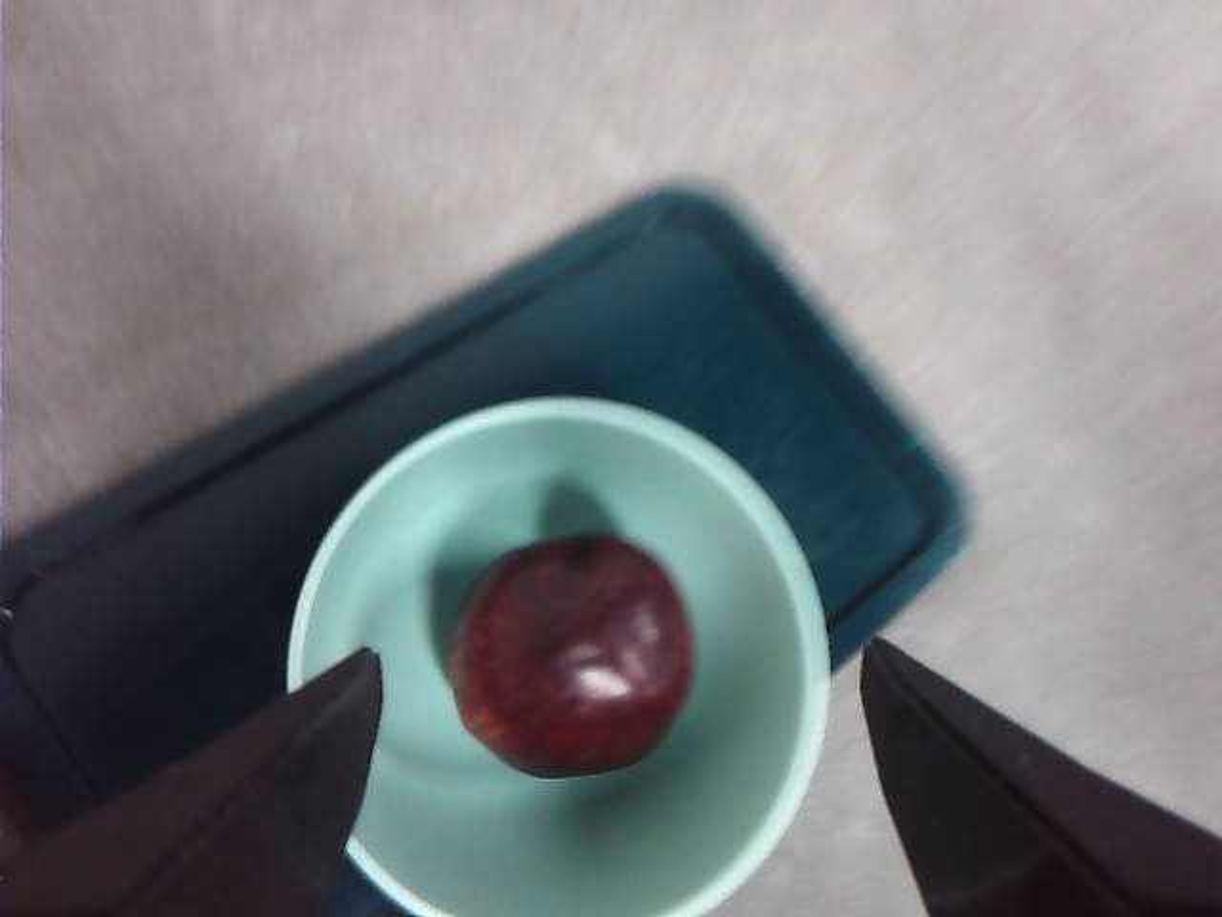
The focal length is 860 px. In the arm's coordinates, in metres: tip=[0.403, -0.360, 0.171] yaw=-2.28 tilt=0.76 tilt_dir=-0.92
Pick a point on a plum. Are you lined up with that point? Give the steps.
Plum: at (569, 656)
Where the gripper would land, going straight down: (556, 726)
Gap right in the picture ≈ 0.001 m
Gap up in the picture ≈ 0.016 m
Picture right, in the arm's axes = (cos(yaw), sin(yaw)) = (cos(-2.28), sin(-2.28)) = (-0.651, -0.759)
Picture up, in the arm's axes = (-sin(yaw), cos(yaw)) = (0.759, -0.651)
Move = gap right × picture right + gap up × picture up = 0.001 × (-0.651, -0.759) + 0.016 × (0.759, -0.651) = (0.011, -0.011) m
Goal = tip + move = (0.403, -0.360) + (0.011, -0.011) = (0.414, -0.371) m
Distance to move = √(0.011² + (-0.011)²) = 0.016 m
Lined up (within 0.02 m)? 0.016 < 0.02, so yes
